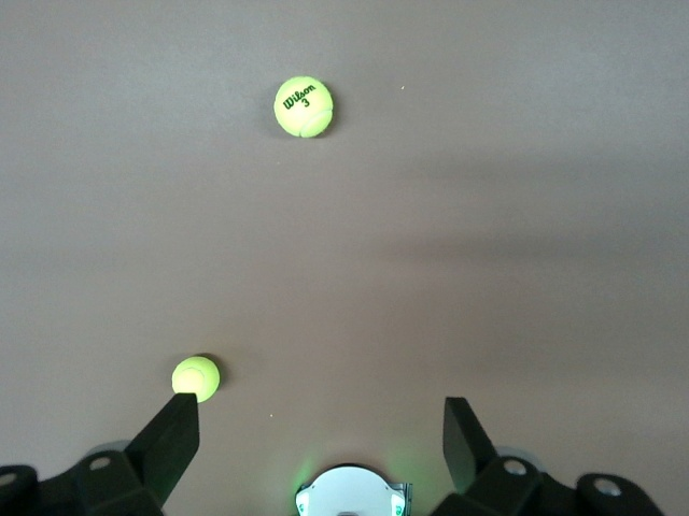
[request] Depth to the ball near x=303, y=106, please. Answer in centimeters.
[reply] 47 cm
[request] Should you shift left or right to be lined up with the ball near x=303, y=106?
[reply] left
[request] How much higher or lower than the tool line is the ball near x=303, y=106, as seen by the wrist camera, in centimeters?
[reply] up 21 cm
